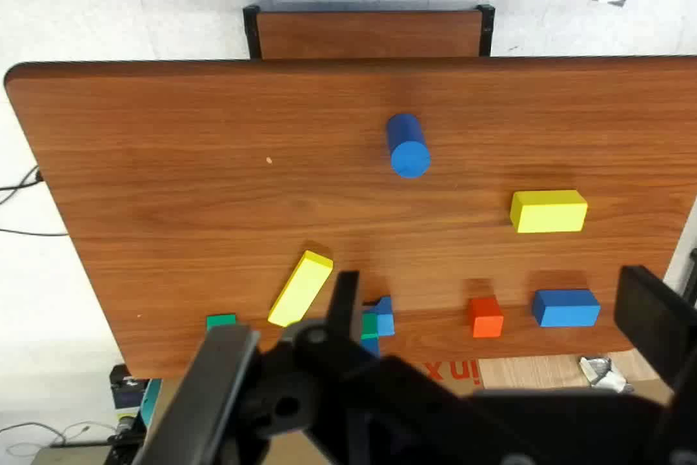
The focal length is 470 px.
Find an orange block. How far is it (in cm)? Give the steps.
Position in the image: (484, 309)
Edges: (484, 297), (488, 337)
Size in pixels = sqrt((488 - 484)**2 + (337 - 297)**2) = 40 px
Physical size ~ 4.6 cm
Distance from the camera = focal length * physical size / size in pixels = 470 * 4.6 / 40 = 54.0 cm
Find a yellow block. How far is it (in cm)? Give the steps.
Position in the image: (315, 267)
Edges: (287, 283), (313, 298)
Size in pixels = sqrt((313 - 287)**2 + (298 - 283)**2) = 30 px
Physical size ~ 3.1 cm
Distance from the camera = focal length * physical size / size in pixels = 470 * 3.1 / 30 = 48.6 cm
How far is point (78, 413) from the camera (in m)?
1.639
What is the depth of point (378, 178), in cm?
42.6
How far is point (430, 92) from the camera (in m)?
0.387
